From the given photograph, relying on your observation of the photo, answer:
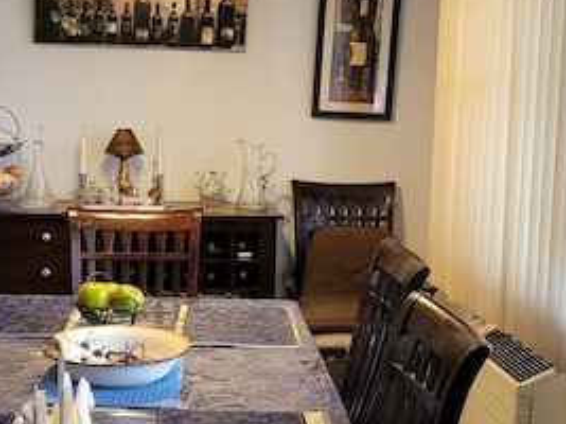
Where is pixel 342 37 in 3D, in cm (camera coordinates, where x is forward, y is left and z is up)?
(453, -26, 78)

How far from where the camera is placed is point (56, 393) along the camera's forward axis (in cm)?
193

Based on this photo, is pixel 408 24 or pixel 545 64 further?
pixel 408 24

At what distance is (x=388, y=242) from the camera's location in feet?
8.47

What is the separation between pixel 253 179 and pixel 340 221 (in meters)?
0.43

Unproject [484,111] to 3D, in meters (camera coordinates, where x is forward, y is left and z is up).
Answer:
(3.37, -0.64, 0.33)

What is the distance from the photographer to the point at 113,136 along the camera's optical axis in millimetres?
4433

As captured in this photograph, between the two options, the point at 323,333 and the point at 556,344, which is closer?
the point at 556,344

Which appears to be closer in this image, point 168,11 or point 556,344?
point 556,344

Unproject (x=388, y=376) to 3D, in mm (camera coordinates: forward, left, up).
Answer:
(2016, -205, -325)

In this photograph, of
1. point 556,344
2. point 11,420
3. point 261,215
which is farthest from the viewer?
point 261,215

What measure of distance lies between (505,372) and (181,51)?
2170mm

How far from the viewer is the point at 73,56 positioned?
441cm

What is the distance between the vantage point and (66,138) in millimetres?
4447

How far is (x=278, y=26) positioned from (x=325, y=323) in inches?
54.1

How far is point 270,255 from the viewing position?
4.24 metres

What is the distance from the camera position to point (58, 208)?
4.19m

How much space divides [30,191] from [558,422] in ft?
8.20

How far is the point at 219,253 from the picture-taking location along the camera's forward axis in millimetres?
4243

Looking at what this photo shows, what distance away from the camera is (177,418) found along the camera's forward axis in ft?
5.93

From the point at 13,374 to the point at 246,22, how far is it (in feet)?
8.92

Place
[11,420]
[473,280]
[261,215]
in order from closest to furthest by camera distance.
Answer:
[11,420] < [473,280] < [261,215]

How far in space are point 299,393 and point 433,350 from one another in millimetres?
355
